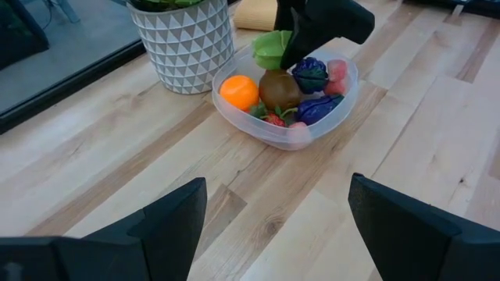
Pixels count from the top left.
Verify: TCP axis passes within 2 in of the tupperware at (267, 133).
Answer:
yes
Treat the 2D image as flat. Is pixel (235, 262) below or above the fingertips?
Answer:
below
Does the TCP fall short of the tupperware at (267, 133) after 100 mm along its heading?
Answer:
yes
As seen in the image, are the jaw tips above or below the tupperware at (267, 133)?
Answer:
below
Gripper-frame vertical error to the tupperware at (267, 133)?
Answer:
1.2 in down
